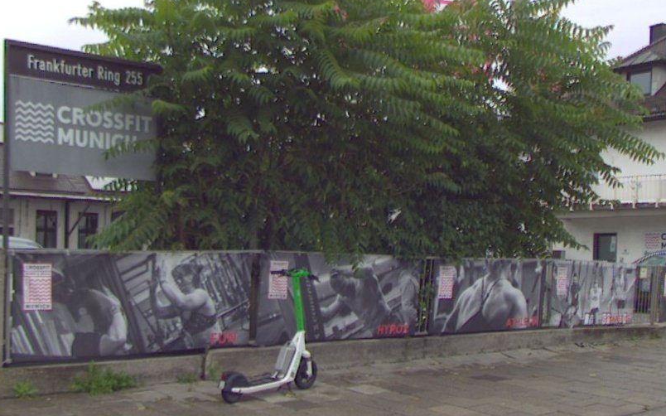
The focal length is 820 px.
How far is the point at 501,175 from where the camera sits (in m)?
10.9

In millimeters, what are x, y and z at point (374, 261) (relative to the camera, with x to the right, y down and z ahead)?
(477, 608, 9702)

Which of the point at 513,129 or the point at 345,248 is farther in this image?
the point at 513,129

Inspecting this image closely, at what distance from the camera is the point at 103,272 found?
24.7ft

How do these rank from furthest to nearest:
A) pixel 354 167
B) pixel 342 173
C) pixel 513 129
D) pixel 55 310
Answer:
pixel 513 129, pixel 354 167, pixel 342 173, pixel 55 310

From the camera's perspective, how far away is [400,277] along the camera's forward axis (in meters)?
9.99

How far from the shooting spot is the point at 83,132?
7.73 m

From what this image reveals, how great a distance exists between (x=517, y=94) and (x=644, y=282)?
473 cm

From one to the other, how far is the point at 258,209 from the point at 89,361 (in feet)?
7.63

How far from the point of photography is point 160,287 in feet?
25.8

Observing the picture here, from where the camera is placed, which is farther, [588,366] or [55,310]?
[588,366]

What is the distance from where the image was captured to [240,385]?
23.7 feet

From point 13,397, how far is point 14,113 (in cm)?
242

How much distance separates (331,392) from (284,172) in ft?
8.84

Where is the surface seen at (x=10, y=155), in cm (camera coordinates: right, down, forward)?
(-285, -45, 715)

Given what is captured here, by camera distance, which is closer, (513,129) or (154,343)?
(154,343)

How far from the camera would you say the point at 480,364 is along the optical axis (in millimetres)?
10020

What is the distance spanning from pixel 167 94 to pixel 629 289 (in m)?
8.68

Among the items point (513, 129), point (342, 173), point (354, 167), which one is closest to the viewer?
point (342, 173)

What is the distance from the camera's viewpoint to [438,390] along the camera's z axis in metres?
8.04

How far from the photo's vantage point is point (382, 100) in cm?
819

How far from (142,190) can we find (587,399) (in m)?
4.83

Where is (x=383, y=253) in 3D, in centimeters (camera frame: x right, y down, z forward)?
(59, 53, 974)
